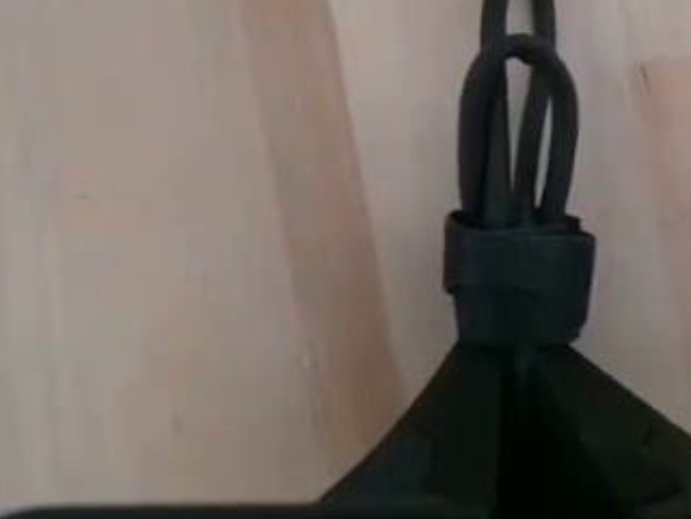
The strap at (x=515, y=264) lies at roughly 9.6 cm from the camera.
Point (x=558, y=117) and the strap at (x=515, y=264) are 2.4 cm apart.
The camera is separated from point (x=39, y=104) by 11.9 cm.
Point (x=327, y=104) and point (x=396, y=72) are 1.2 cm apart.
